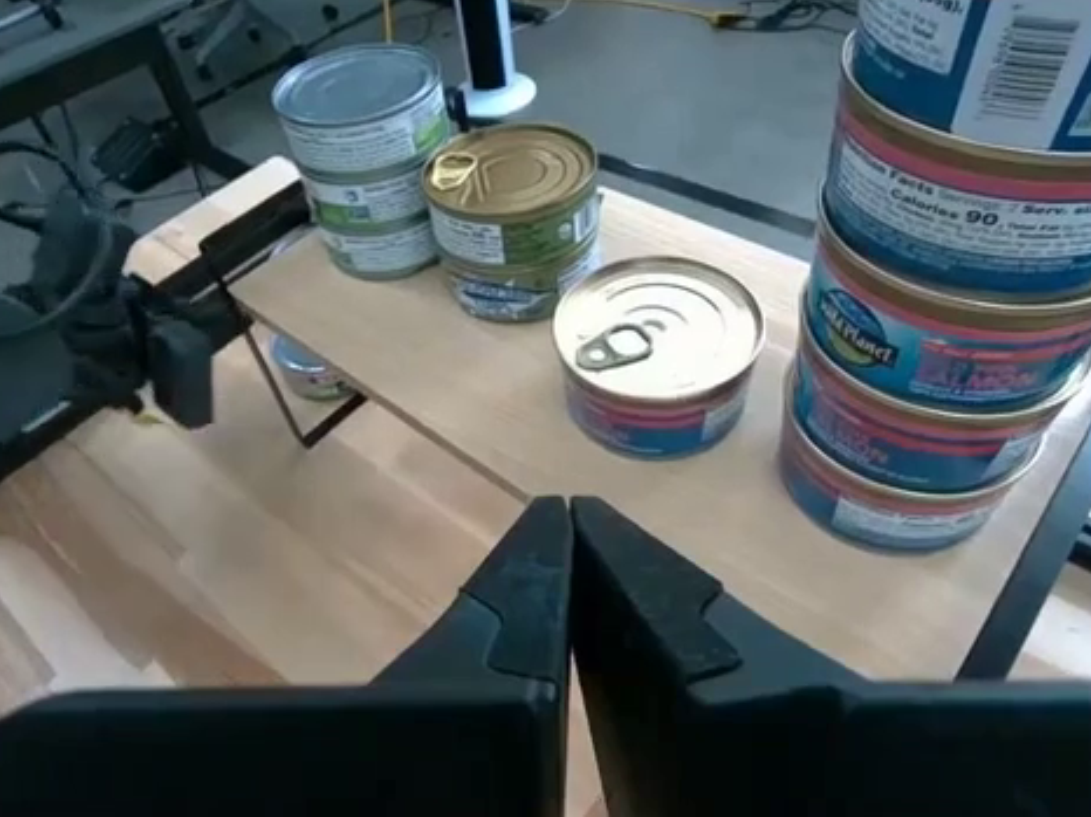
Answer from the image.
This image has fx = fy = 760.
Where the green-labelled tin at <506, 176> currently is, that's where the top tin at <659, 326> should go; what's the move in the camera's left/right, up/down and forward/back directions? 3 in to the left / 3 in up / 2 in forward
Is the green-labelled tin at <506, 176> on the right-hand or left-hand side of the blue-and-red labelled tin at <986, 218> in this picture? Left
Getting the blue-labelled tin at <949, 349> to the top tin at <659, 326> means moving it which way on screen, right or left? Left
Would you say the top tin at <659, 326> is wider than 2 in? Yes
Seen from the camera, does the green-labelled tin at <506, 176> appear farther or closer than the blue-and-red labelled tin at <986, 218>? Farther
